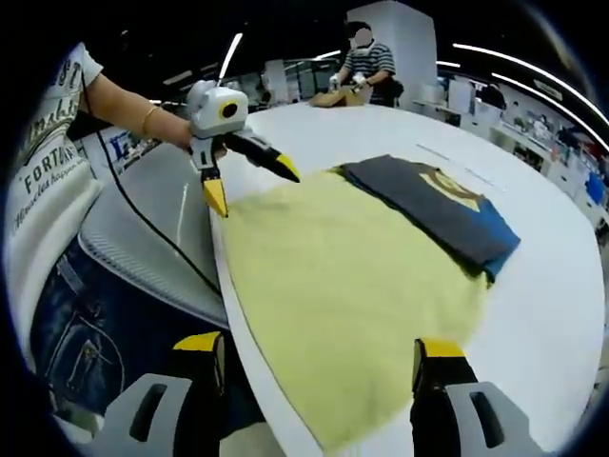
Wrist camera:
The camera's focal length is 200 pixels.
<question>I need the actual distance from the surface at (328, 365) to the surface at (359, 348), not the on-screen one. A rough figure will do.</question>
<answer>3 centimetres</answer>
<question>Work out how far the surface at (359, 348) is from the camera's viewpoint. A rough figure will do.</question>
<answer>15 centimetres</answer>
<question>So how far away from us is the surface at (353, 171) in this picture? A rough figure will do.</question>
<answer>35 centimetres</answer>
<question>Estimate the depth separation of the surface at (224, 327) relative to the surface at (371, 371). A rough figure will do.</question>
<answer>5 centimetres</answer>
